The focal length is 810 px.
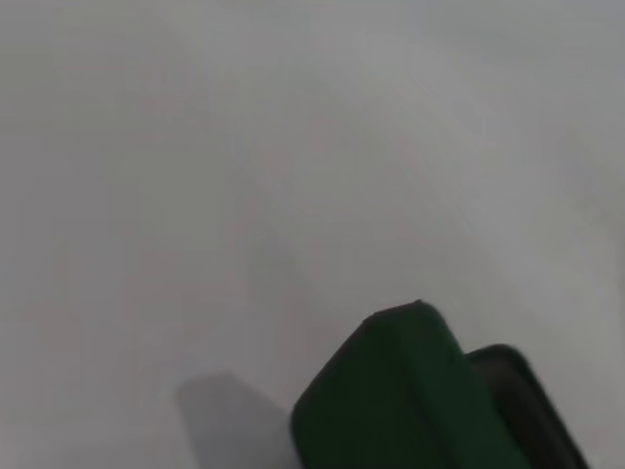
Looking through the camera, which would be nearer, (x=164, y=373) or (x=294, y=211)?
(x=164, y=373)

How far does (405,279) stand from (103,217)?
0.11 meters

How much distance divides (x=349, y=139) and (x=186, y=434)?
0.15 m

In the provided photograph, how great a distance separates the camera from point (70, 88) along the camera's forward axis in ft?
0.96

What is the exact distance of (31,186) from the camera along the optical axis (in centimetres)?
26.3

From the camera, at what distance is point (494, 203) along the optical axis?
1.130ft

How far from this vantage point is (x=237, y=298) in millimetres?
268

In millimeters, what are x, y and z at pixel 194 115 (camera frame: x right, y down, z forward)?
(-45, -45, 309)

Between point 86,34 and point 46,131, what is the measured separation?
0.177ft

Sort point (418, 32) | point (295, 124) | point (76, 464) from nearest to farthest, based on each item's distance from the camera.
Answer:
1. point (76, 464)
2. point (295, 124)
3. point (418, 32)

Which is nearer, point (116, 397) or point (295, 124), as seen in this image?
point (116, 397)

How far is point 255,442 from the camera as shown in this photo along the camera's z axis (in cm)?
24.1

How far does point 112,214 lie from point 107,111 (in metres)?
0.05

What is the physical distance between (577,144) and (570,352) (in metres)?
0.12

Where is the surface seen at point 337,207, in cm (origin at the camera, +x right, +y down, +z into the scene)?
(0.9, -1.0, 30.9)

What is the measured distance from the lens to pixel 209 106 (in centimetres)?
31.5

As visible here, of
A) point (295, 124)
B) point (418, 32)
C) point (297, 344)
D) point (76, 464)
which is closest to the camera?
point (76, 464)

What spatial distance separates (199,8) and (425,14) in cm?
12.3

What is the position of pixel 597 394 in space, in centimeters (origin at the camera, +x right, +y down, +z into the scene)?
(10.4, 5.8, 30.2)

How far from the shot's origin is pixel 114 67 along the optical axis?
0.31 m

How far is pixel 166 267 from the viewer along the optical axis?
0.868 feet

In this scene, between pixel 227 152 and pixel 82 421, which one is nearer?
pixel 82 421

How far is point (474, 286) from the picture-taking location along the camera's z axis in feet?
1.02
